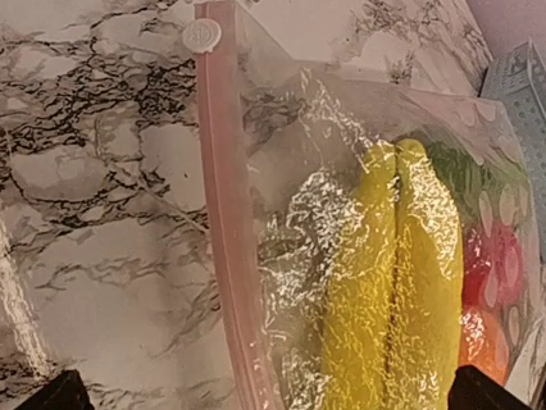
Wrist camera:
| measured depth of the point at [64, 108] (centimetres) | 16.0 |
| depth to the point at [541, 81] (centimetres) | 58.1 |
| nearer to lens (the point at [46, 91] / the point at [500, 114]) | point at [46, 91] |
| the point at [105, 44] vs the point at [26, 318] nearer camera | point at [26, 318] |
| camera depth of the point at [103, 94] (centimetres) | 17.3 |
| dist the point at [541, 81] to the point at [64, 108] (centimetres) | 68.4 |
